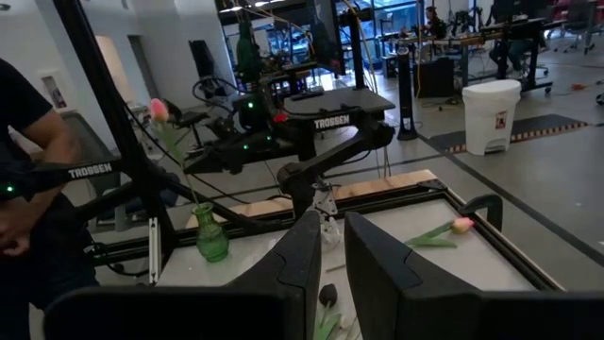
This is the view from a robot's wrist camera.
From the image, estimate how long the white bin really is.
63 centimeters
Of the two, the white bin and the green vase, which one is farther back?
the white bin
